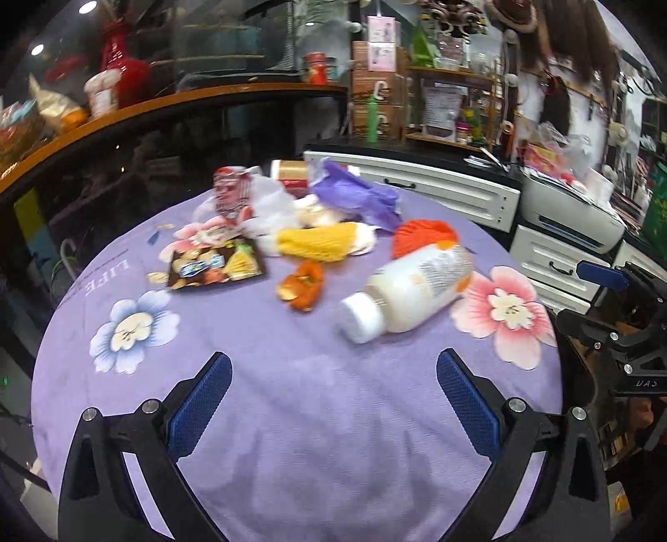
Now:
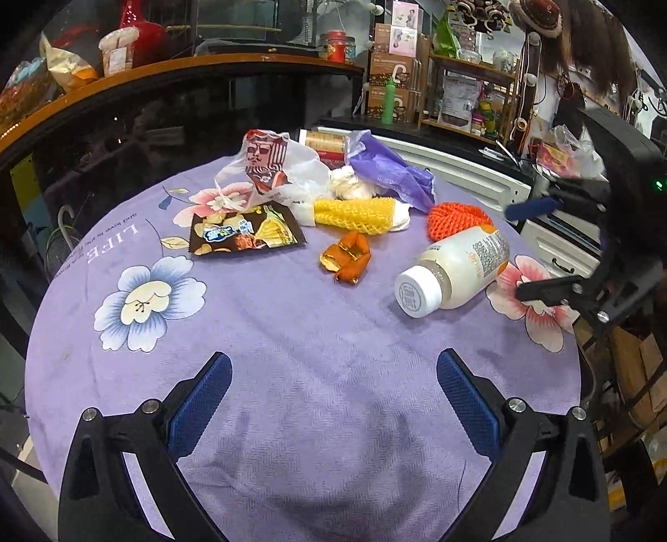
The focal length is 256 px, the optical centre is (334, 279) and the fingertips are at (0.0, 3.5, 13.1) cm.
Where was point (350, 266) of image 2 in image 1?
[304, 295]
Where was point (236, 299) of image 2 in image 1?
[204, 329]
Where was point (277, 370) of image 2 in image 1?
[231, 393]
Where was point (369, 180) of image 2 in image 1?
[333, 206]
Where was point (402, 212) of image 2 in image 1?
[366, 235]
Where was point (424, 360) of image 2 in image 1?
[365, 384]
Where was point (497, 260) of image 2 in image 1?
[452, 278]
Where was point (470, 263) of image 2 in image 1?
[414, 285]
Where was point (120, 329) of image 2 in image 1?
[110, 355]
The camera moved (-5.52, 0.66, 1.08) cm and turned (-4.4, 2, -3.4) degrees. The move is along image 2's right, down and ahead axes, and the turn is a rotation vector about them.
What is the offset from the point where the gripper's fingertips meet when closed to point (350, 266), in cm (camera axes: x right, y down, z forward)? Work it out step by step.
Match in image 1: (304, 295)
Lens distortion: small
Without the rotation = (304, 295) rotated by (4.4, -2, 3.4) degrees = (295, 273)
Disparity in x = 295 - 350 = -55 px
Pixels from centre = 295 - 334 = -39 px
Depth = (focal length * move right - pixels from centre * move ahead) / disparity = (256 * (-5.52) - (-39) * 1.08) / (-55) = (-1413.12 - (-42.12)) / (-55) = -1371 / (-55) = 24.9 cm
Right of the camera = (x - centre x) * depth / focal length = (350 - 334) * 24.9 / 256 = 1.6 cm
Down from the camera = (y - centre y) * depth / focal length = (266 - 279) * 24.9 / 256 = -1.3 cm
From the fingertips = (right, down, depth) - fingertips = (1.6, -1.3, 24.9) - (0.0, 3.5, 13.1) = (1.6, -4.8, 11.8) cm
Between the fingers? no
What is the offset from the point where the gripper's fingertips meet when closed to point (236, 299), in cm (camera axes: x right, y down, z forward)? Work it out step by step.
Match in image 1: (204, 329)
Lens distortion: too large to triangulate
Depth by eye ~ 22.2 cm
Right of the camera ~ -8.9 cm
Down from the camera ~ 1.8 cm
From the fingertips = (right, down, depth) - fingertips = (-8.9, 1.8, 22.2) - (0.0, 3.5, 13.1) = (-8.9, -1.7, 9.1) cm
Between the fingers? no
